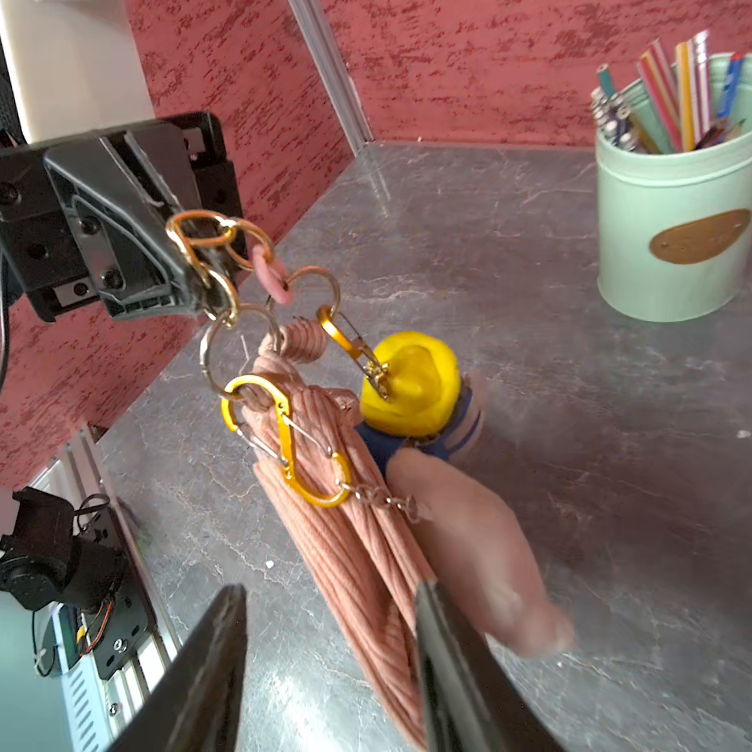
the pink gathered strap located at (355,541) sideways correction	Right 0.01 m
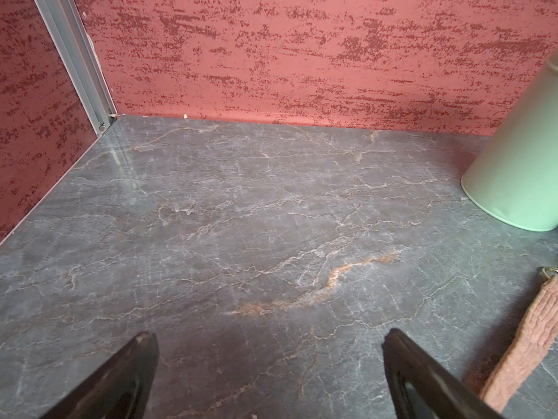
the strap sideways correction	Right 0.17 m
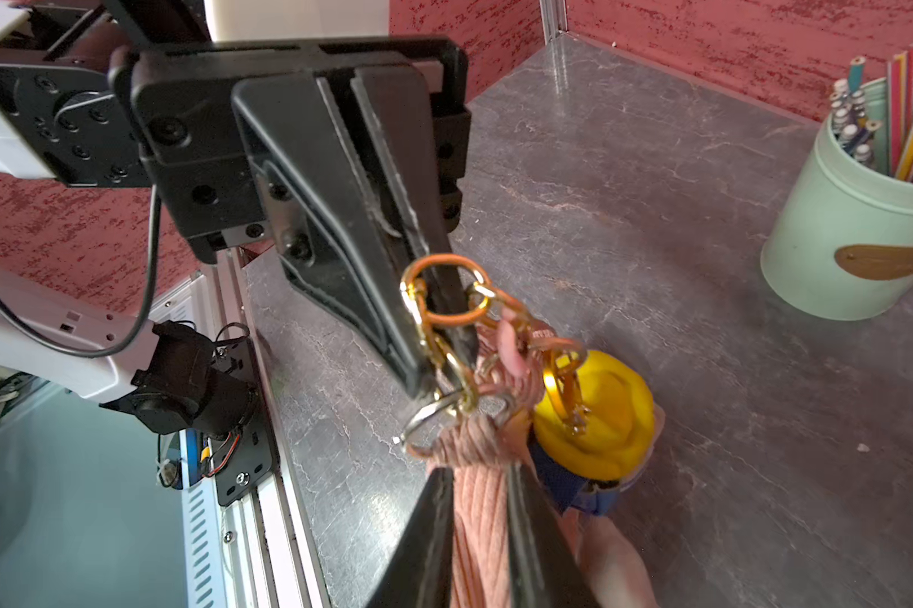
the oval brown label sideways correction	Right 0.30 m
